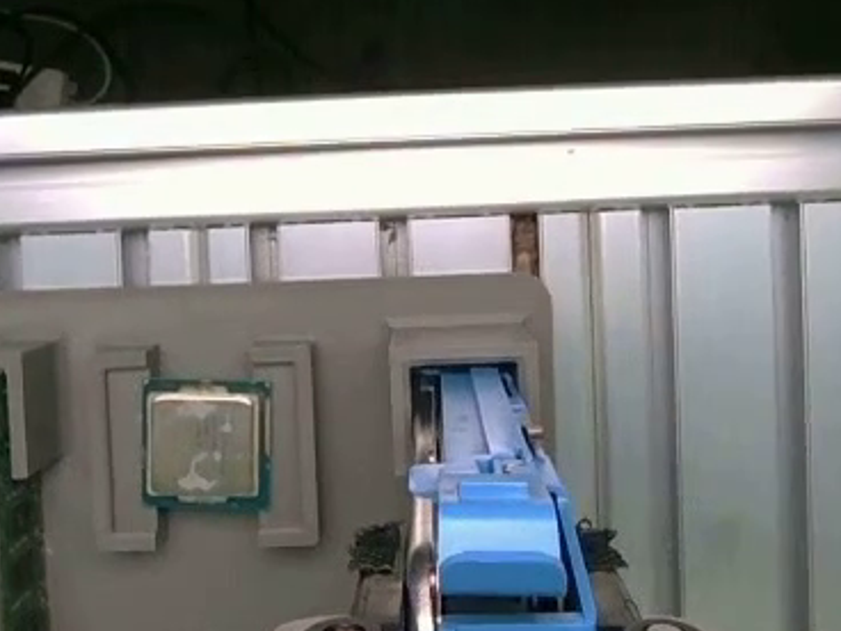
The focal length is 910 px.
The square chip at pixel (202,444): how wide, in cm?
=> Roughly 3.6 cm.
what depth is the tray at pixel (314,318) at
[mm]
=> Roughly 267 mm.
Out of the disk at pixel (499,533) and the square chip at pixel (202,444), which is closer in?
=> The disk.
